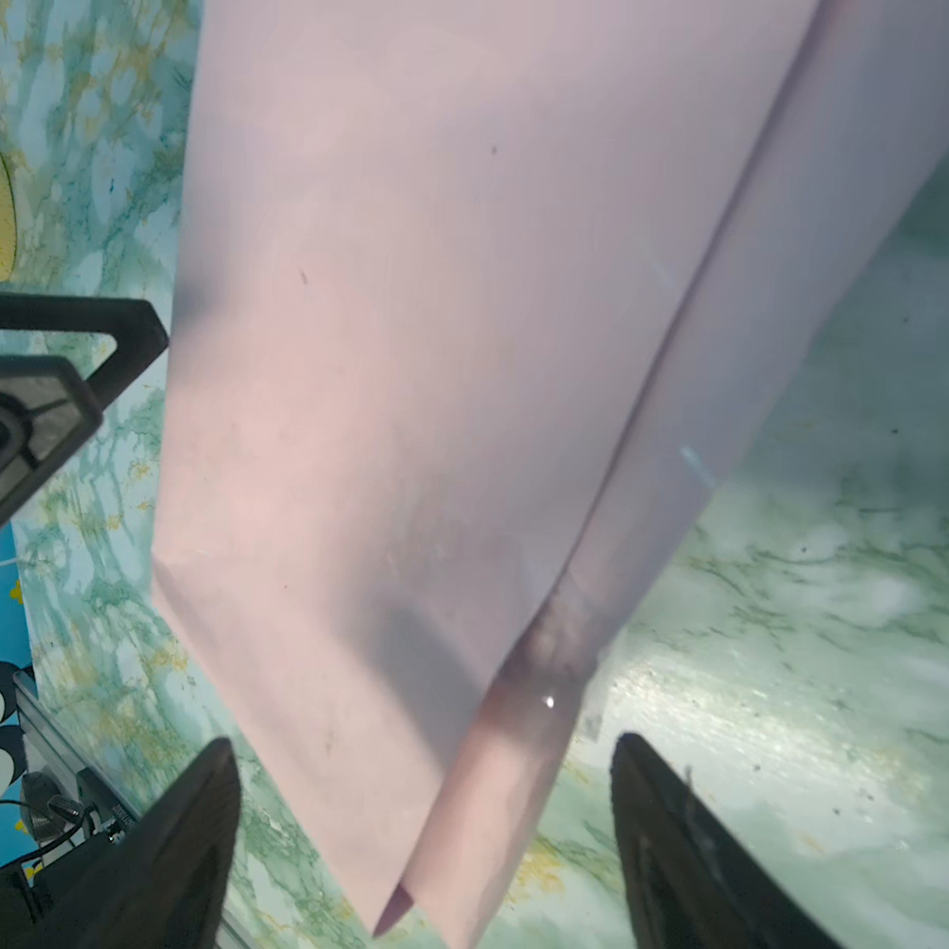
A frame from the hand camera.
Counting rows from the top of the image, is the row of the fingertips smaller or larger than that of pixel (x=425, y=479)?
larger
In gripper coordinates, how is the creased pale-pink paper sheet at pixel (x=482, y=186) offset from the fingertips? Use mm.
right 11 mm, then up 86 mm, then forward 32 mm
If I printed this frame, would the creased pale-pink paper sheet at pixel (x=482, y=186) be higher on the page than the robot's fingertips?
yes
